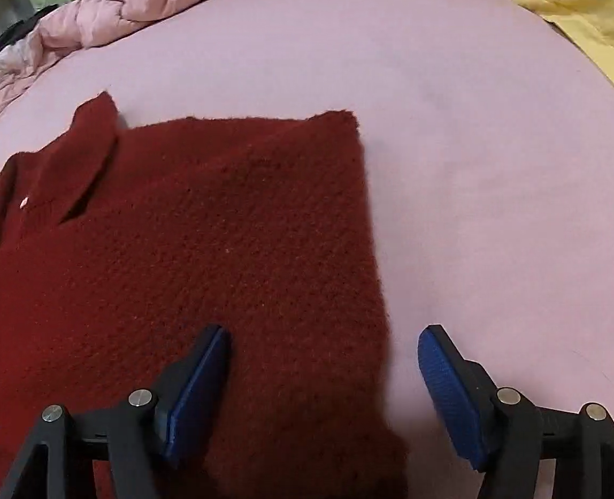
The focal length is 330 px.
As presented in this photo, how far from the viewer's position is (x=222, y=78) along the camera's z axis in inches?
10.02

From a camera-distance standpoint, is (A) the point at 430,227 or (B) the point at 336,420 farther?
(A) the point at 430,227

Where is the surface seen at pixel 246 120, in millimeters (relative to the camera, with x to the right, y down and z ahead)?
(-35, -74, 177)

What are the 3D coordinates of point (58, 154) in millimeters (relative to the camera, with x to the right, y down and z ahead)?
(-192, -71, 192)

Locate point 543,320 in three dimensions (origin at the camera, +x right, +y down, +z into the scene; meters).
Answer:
(0.089, 0.027, 0.099)

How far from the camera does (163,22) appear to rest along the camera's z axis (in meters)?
0.499

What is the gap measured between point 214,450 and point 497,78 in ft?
0.911

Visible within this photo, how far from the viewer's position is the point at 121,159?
186 millimetres

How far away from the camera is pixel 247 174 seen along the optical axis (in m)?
0.146

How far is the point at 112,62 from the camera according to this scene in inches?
16.20

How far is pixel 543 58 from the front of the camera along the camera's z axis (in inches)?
8.26

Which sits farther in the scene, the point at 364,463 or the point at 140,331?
the point at 140,331

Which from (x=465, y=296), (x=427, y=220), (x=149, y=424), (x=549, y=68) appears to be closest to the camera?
(x=149, y=424)

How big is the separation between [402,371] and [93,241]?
162 mm

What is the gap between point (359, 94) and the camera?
0.653ft

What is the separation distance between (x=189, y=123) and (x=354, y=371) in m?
0.170

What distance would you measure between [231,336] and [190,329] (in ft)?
0.060

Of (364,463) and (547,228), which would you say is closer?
(364,463)

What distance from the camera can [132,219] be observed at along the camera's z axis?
0.152 m

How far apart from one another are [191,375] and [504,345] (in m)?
0.103

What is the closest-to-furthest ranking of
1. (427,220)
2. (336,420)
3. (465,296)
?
1. (336,420)
2. (465,296)
3. (427,220)

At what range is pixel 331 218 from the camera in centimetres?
12.6

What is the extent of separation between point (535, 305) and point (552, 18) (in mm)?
414
